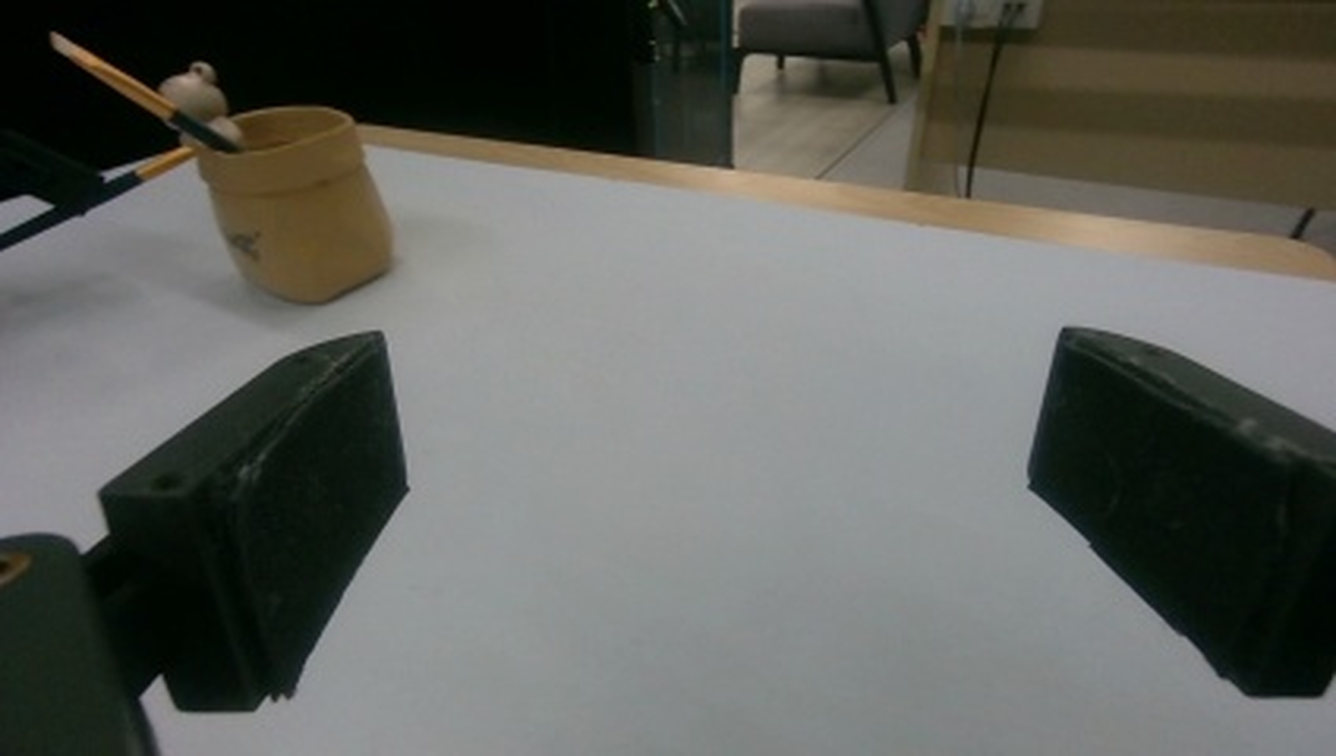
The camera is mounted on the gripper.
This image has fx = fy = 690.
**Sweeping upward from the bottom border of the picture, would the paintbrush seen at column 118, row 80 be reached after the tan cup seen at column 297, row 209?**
yes

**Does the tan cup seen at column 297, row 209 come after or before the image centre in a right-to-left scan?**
after

